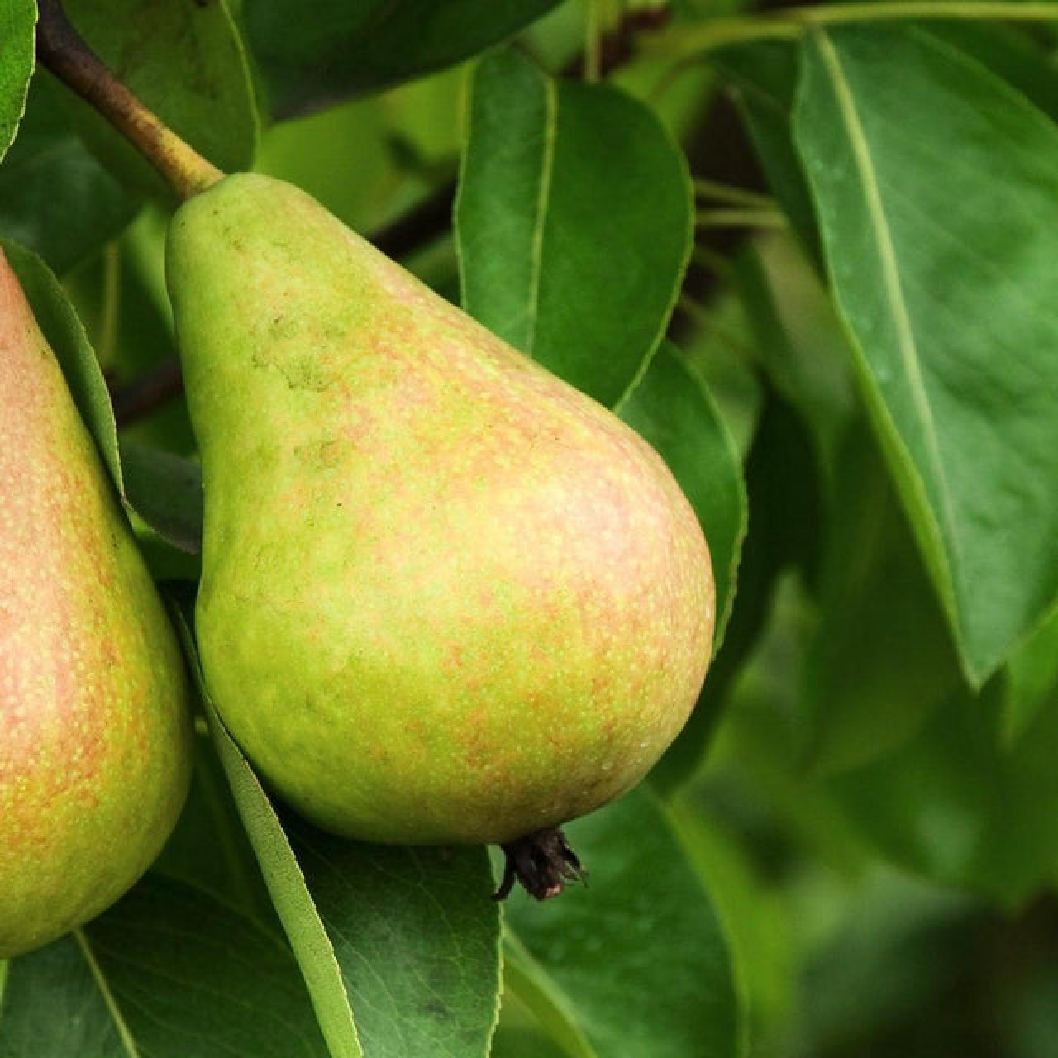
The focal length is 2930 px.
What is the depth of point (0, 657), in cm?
33.5
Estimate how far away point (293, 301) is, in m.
0.36
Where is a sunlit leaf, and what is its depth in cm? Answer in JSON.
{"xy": [569, 223], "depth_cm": 42.8}
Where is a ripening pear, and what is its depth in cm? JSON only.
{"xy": [420, 541], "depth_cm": 34.0}
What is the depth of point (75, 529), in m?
0.35
